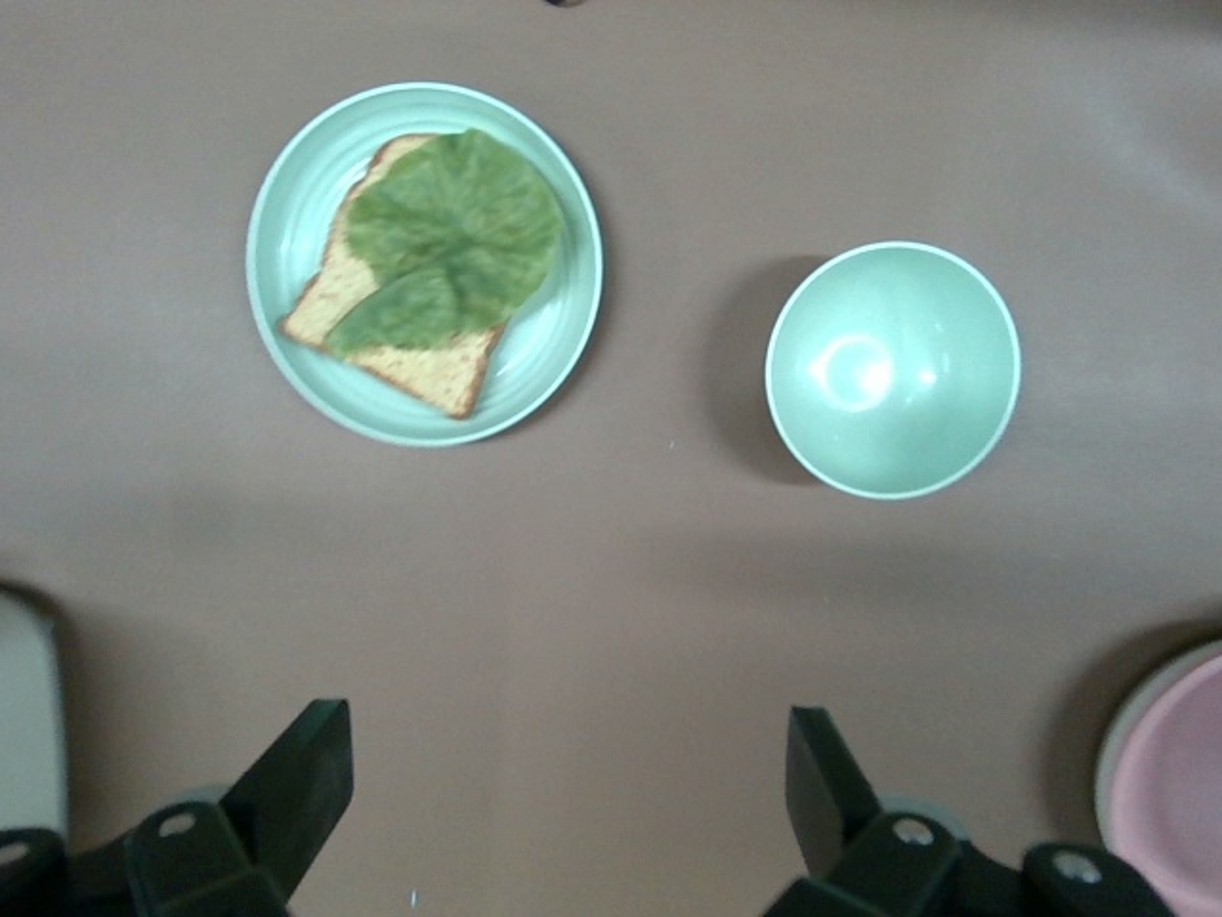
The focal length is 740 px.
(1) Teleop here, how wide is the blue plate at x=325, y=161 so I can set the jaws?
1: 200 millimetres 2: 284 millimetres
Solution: 1
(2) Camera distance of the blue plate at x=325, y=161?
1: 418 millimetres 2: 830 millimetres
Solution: 1
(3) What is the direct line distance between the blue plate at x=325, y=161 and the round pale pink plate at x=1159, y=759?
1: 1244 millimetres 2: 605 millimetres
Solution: 2
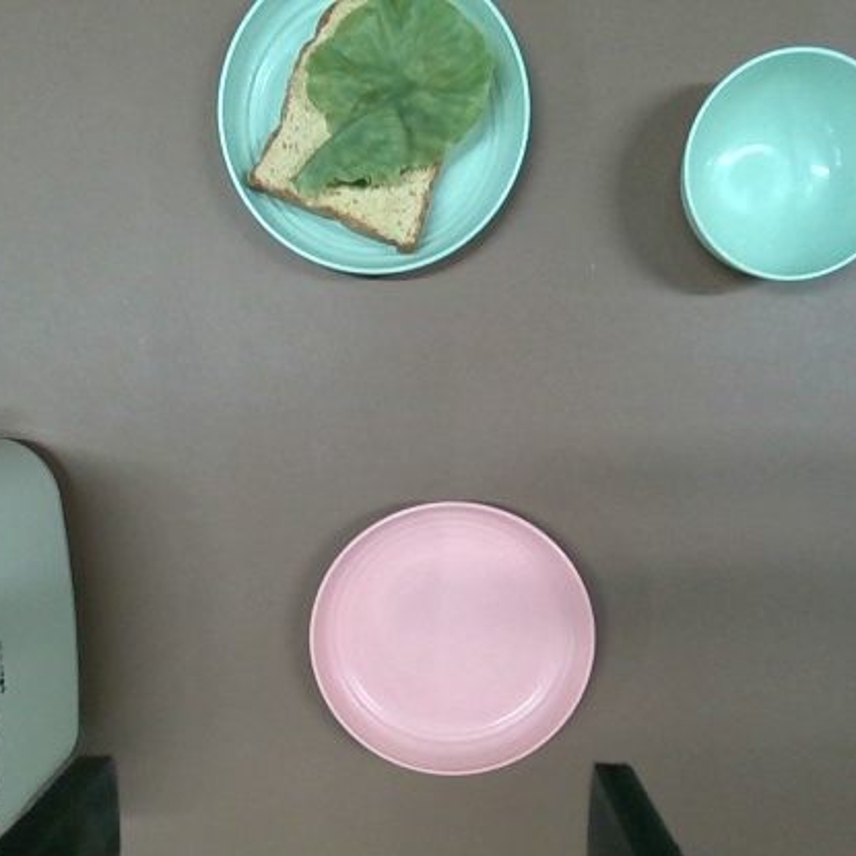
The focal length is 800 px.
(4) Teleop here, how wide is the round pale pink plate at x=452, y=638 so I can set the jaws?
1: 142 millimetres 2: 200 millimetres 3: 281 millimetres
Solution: 2
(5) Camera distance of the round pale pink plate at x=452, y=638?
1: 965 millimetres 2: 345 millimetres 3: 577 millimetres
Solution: 3
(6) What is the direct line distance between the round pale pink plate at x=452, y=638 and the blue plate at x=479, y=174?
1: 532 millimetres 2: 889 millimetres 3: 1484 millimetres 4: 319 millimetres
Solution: 4
